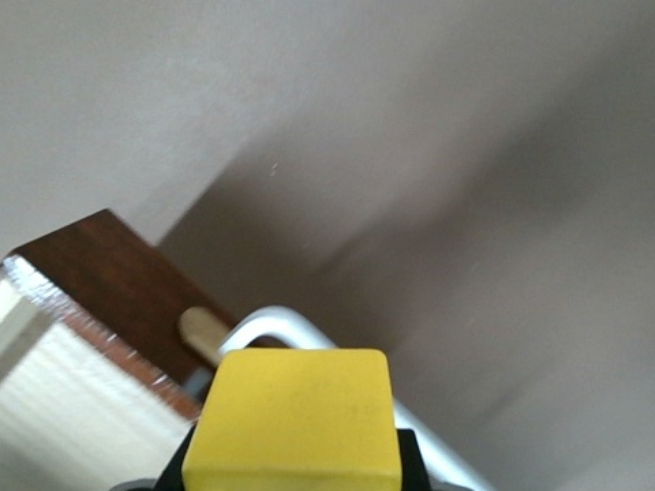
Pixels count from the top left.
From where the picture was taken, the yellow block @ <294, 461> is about 113 mm away.
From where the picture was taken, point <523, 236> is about 352 mm away.
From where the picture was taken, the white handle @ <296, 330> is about 221 mm away.
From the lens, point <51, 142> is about 356 mm away.
